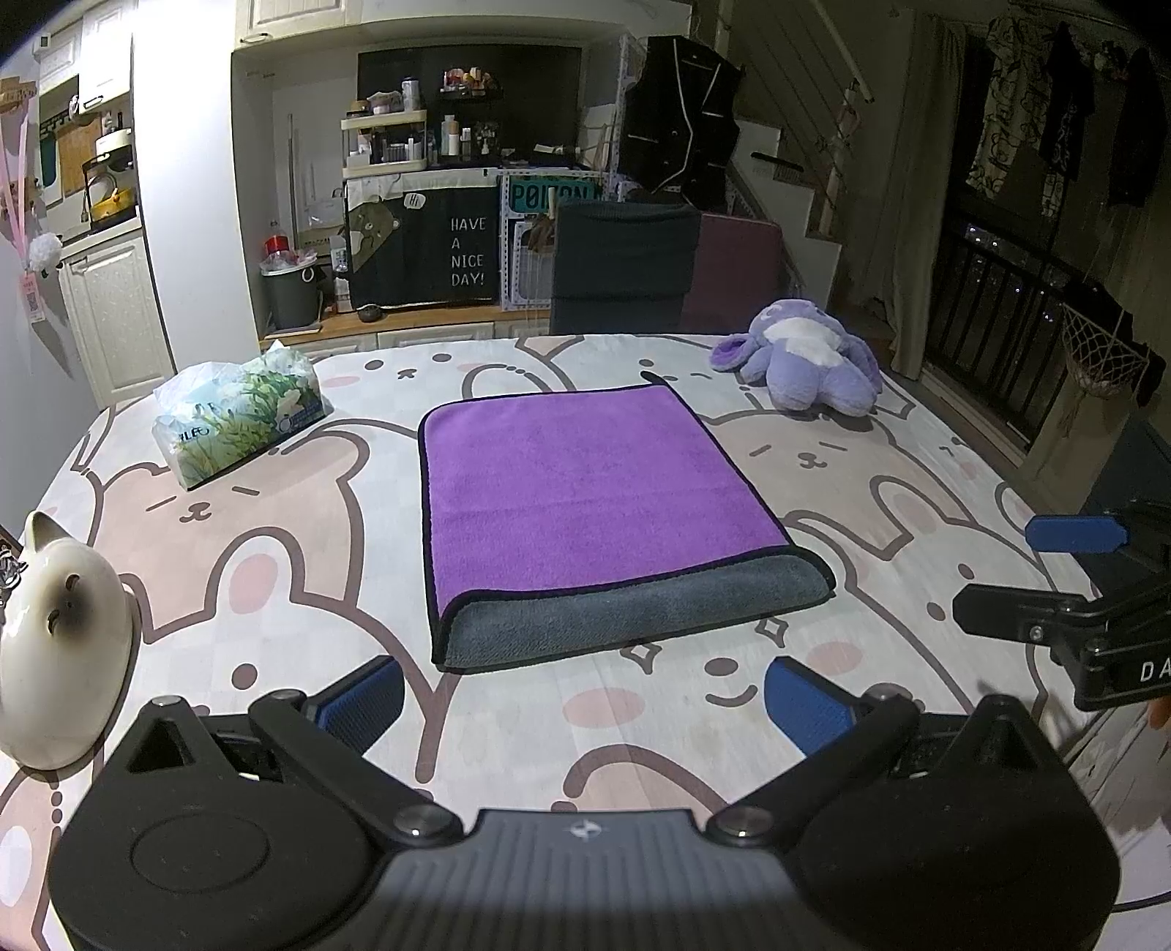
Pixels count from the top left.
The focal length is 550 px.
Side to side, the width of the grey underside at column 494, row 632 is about 0.040 m.
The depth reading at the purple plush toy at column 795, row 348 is 0.613 m.
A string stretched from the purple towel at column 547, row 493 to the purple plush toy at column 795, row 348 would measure 0.384 m.
